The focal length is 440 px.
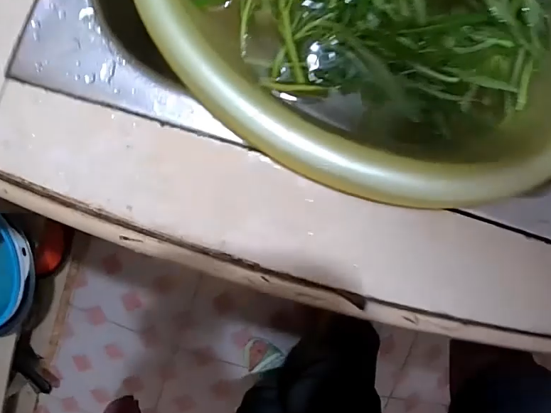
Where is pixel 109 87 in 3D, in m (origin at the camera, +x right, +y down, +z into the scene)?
(-0.089, -0.064, 0.218)

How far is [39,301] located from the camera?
1.016 m

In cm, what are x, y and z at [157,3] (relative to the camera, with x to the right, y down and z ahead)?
(-6.3, -11.3, 21.7)

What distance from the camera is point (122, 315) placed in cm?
105.5

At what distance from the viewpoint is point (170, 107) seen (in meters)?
0.221

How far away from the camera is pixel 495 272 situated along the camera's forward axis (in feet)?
0.775

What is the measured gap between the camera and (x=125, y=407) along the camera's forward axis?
0.544 meters

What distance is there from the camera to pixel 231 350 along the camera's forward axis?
3.580 feet

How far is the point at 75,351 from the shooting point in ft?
3.426

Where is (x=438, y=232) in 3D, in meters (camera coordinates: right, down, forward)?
(0.092, 0.017, 0.232)

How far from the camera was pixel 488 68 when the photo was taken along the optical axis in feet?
0.935

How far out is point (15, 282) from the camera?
0.691 m
